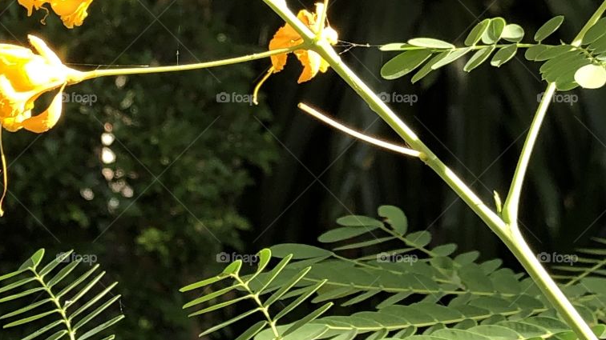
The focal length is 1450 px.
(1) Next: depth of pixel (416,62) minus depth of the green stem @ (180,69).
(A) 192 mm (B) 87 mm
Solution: B
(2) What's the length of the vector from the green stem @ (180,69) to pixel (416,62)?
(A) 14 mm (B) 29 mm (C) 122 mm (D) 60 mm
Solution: C
